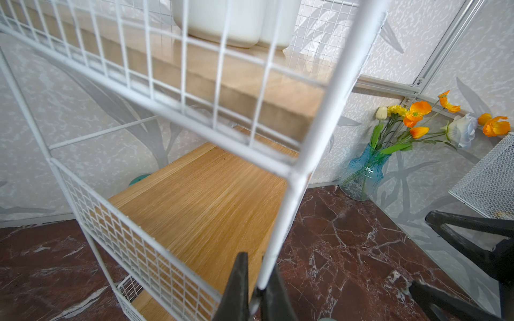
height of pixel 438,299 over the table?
Roughly 305 mm.
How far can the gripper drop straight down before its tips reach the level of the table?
Roughly 338 mm.
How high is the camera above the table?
Roughly 431 mm.
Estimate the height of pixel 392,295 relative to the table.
Roughly 0 mm.
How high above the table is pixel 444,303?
Roughly 306 mm.
